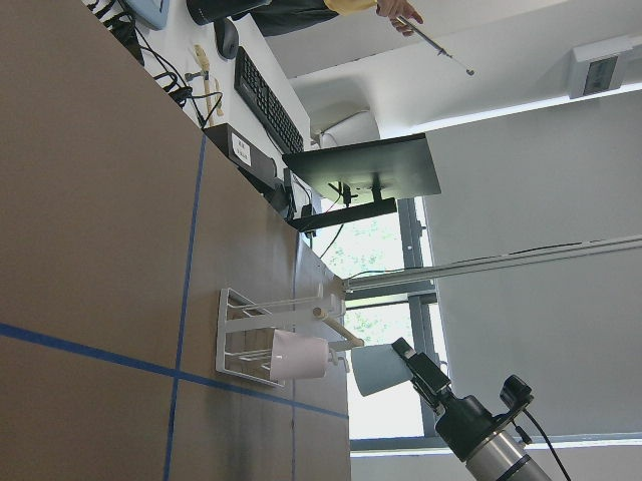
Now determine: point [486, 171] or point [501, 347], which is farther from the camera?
point [486, 171]
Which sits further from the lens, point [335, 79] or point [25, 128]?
point [335, 79]
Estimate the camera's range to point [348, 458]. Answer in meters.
approximately 1.23 metres
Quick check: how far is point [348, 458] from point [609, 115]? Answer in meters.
approximately 2.42 metres
